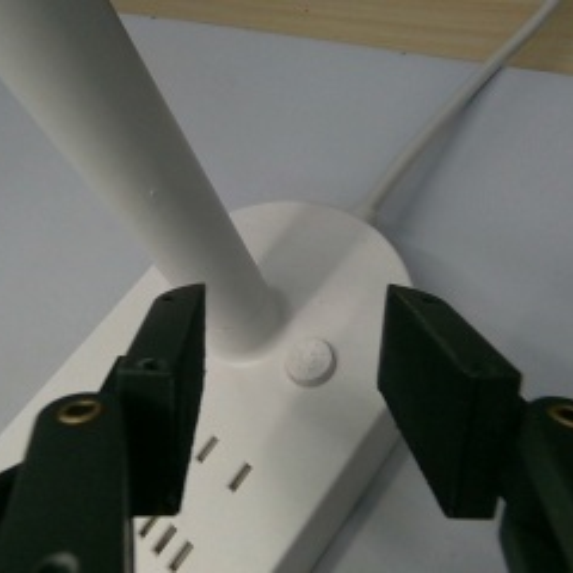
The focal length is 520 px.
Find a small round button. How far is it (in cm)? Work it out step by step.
Location: (311, 359)
Endpoints: (285, 362), (333, 362)
Apparent size = 333 − 285 = 48 px
Actual size ≈ 1.3 cm
Distance from the camera = focal length × actual size / apparent size = 520 × 1.3 / 48 = 14.1 cm
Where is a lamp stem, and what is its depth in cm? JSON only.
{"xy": [132, 156], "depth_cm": 9.7}
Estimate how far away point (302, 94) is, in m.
0.260
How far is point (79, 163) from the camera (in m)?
0.099
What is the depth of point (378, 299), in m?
0.151
